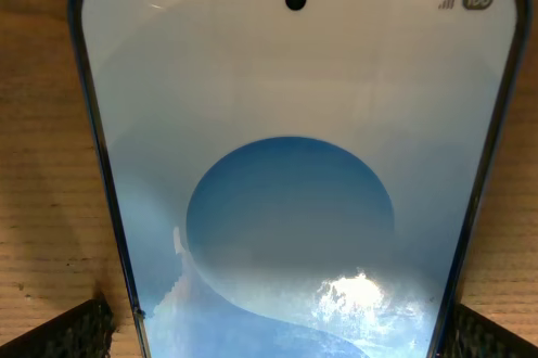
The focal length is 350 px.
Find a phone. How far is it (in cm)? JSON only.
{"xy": [296, 115], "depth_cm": 6.7}
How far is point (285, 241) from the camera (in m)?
0.078
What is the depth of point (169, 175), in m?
0.073
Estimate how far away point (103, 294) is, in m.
0.093
